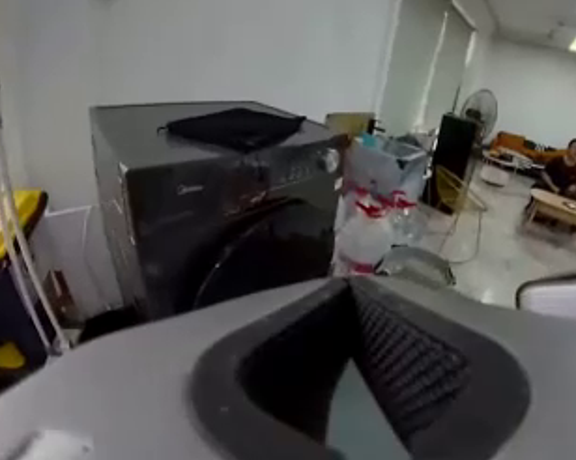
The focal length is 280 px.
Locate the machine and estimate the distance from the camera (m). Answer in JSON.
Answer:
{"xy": [227, 199], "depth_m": 0.559}

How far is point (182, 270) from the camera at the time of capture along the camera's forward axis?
22.72 inches

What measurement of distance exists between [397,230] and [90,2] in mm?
1863

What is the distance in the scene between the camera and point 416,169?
1.877m

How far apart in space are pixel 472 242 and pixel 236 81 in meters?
2.332

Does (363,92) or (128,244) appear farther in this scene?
(363,92)

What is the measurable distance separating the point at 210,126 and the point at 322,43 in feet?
3.973

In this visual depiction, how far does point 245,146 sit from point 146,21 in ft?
2.632

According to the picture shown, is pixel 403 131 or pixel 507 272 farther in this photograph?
pixel 403 131

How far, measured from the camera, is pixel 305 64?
141.0 centimetres

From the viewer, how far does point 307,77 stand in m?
1.464

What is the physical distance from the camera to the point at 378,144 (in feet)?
6.943

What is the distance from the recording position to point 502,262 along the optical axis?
2031mm

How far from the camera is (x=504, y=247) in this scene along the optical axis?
2.201 m

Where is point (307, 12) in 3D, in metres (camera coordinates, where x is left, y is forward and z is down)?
(-0.069, 1.215, -1.160)

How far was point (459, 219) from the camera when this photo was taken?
256.0cm

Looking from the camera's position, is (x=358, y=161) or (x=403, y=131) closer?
(x=358, y=161)

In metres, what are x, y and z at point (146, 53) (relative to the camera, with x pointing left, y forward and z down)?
(0.569, 0.897, -0.628)
